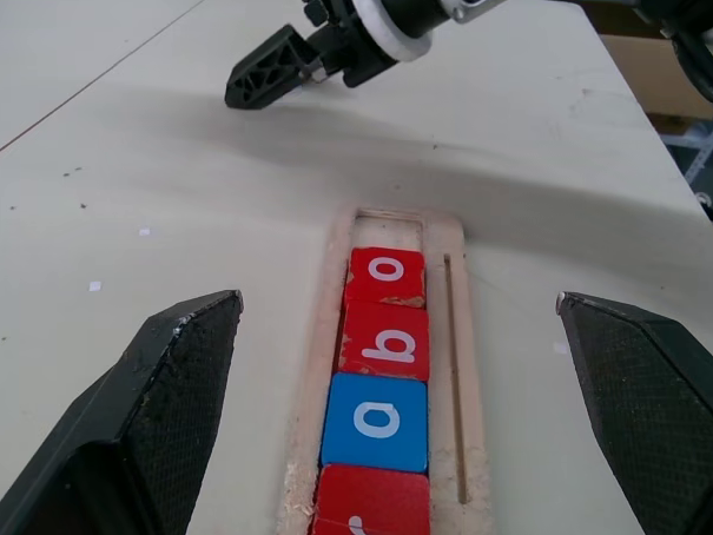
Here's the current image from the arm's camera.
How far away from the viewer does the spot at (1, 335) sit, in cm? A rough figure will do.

17 centimeters

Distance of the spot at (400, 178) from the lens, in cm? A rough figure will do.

26 centimeters

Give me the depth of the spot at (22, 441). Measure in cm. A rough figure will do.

14 centimeters

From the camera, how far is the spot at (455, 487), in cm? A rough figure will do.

13 centimeters

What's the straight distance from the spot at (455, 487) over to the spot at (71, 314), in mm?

154 millimeters

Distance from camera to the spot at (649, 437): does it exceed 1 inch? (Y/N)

Y

